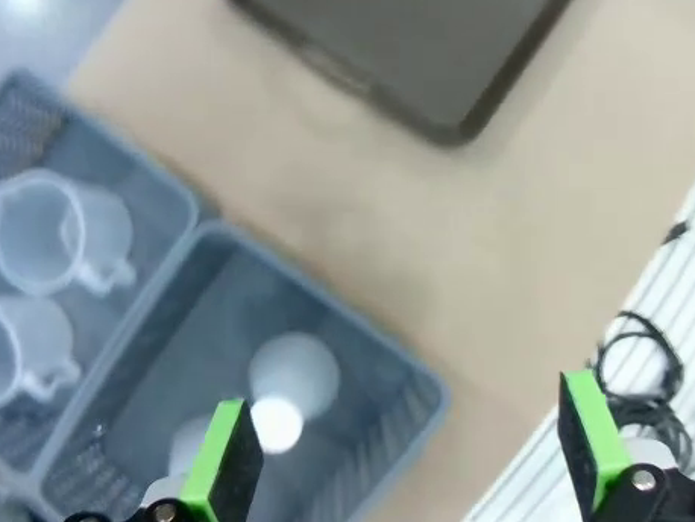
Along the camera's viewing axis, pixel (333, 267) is 51.0 cm out.
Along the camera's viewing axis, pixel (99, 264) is 42.8 cm out.
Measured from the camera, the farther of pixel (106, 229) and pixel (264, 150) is pixel (264, 150).
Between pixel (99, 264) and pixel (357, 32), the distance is 31.6 cm.
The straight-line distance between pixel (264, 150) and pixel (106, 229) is 16.3 cm.
